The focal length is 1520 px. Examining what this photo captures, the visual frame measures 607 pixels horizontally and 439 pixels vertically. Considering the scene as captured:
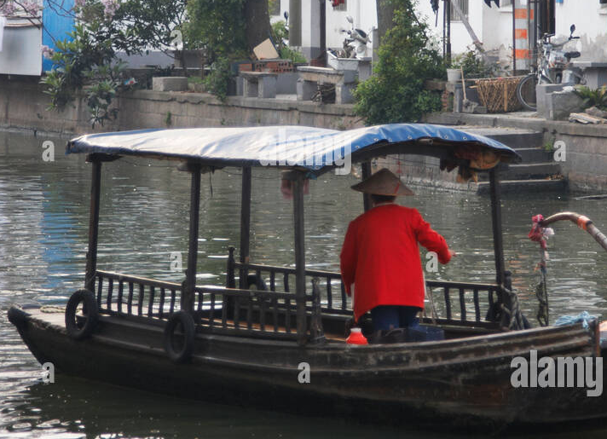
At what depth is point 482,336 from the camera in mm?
8966

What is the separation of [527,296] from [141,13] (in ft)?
67.1

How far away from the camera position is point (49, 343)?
1126cm

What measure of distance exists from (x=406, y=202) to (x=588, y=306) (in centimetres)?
809

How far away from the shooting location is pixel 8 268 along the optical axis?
16.4m

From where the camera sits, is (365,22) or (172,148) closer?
(172,148)

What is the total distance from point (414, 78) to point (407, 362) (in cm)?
1654

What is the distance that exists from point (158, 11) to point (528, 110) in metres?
11.1

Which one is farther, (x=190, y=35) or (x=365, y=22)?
(x=365, y=22)

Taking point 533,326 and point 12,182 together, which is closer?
point 533,326

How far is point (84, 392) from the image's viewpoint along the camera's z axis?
1097 centimetres

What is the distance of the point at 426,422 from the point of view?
929 cm

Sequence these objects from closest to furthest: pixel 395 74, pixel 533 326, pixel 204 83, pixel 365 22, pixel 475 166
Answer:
1. pixel 475 166
2. pixel 533 326
3. pixel 395 74
4. pixel 204 83
5. pixel 365 22

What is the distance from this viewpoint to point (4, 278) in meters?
15.7

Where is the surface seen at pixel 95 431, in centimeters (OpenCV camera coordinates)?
(-135, 138, 993)

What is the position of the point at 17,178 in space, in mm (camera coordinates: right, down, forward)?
(-4900, -701, 26075)

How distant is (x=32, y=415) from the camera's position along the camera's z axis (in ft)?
33.9

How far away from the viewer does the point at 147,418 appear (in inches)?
402

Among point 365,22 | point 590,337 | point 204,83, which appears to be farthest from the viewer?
point 365,22

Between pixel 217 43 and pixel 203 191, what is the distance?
8.98 meters

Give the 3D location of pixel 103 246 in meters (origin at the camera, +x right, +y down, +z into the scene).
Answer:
(-2.37, 0.32, 18.06)

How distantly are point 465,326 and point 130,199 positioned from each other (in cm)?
1341

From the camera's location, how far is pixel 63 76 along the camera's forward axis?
1317 inches
